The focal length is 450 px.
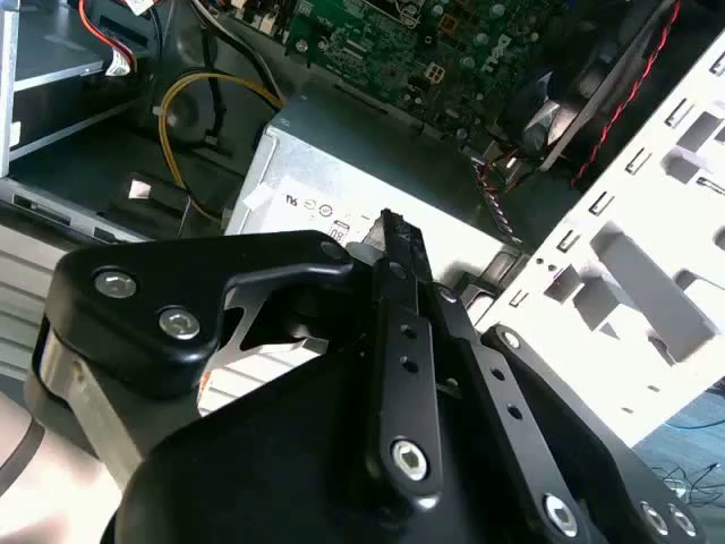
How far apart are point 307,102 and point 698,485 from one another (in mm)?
2478

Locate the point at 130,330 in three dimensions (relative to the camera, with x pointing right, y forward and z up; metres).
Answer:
(-0.036, 0.071, -0.010)

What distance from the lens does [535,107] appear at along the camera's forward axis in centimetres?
25.3

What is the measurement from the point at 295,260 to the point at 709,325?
29.1 centimetres

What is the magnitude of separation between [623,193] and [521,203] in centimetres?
7.9

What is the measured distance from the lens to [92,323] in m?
0.07

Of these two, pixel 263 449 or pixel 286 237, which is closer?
pixel 263 449

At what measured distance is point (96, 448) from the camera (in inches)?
3.02

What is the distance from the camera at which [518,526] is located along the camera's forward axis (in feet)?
0.21

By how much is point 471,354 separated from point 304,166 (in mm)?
139

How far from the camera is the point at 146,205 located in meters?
0.23

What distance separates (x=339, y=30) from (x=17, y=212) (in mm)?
224

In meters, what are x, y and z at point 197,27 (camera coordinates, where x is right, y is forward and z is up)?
(-0.117, 0.319, 0.172)

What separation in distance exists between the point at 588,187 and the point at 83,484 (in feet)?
1.57

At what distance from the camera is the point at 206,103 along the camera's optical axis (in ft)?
1.14

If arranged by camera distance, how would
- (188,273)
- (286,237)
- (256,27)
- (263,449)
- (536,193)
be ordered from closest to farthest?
(263,449) → (188,273) → (286,237) → (536,193) → (256,27)

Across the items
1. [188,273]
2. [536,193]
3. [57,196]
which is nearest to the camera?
[188,273]

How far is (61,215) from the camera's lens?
0.22 metres

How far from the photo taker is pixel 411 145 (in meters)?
0.30

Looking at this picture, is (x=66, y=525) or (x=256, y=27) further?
(x=66, y=525)

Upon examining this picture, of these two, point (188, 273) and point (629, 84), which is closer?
point (188, 273)

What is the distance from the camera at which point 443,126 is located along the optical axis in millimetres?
337

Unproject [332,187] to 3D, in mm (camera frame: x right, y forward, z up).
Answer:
(-14, 215, 39)
